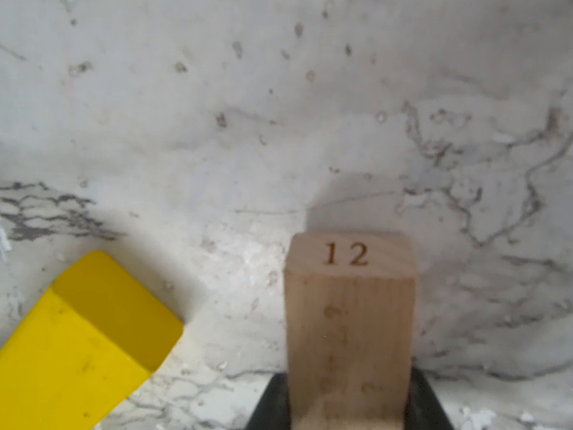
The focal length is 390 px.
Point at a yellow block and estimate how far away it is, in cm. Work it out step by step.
Position in the image: (97, 335)
Edge pixels: (6, 342), (96, 422)
Apparent size = √((96 - 6)² + (422 - 342)²) = 120 px
True size ≈ 2.8 cm
Distance from the camera = focal length × true size / apparent size = 390 × 2.8 / 120 = 9.1 cm
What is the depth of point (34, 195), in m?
0.095
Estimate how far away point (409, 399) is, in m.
0.085
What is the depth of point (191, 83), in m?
0.078
